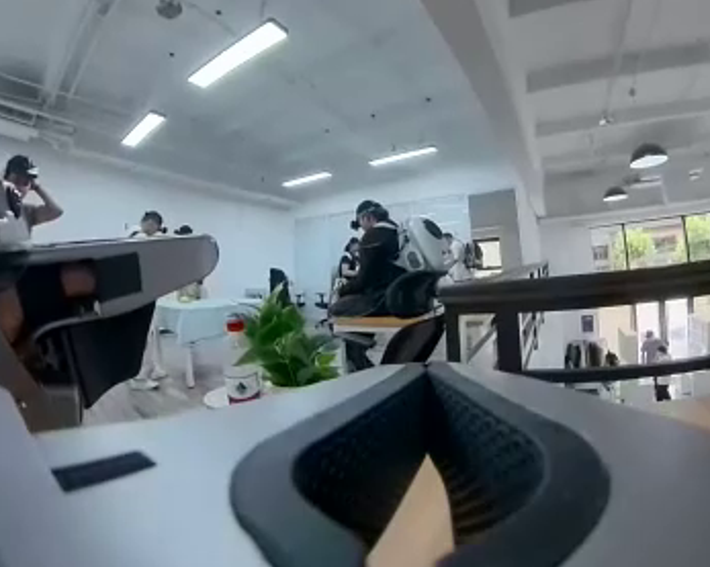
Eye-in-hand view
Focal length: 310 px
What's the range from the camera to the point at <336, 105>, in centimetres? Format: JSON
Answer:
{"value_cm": 464.5}
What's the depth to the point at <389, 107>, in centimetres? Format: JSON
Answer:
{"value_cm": 465.1}
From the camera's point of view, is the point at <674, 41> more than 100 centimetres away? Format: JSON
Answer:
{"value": true}
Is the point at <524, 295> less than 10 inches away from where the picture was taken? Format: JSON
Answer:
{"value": false}
